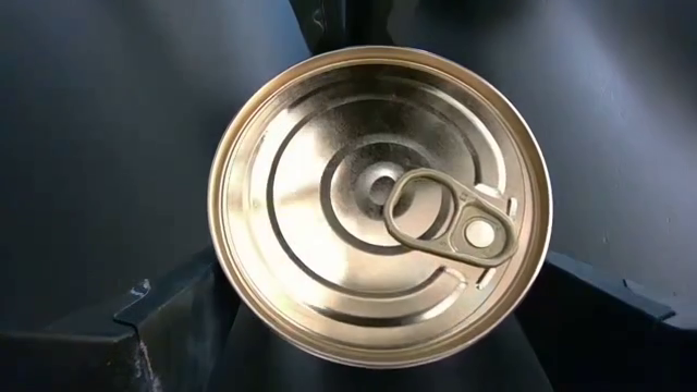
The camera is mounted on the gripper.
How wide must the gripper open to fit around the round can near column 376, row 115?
7.6 cm.

